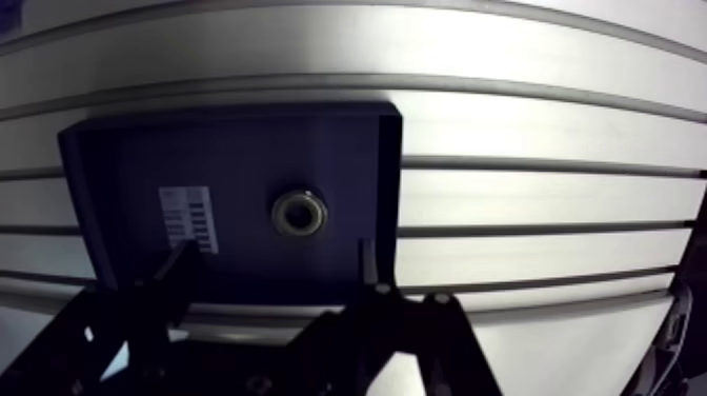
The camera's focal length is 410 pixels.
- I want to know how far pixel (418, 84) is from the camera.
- 9.0 in
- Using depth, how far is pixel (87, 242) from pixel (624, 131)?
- 15.2 in
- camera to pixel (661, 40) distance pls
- 8.4 in
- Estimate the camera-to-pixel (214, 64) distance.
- 8.5 in
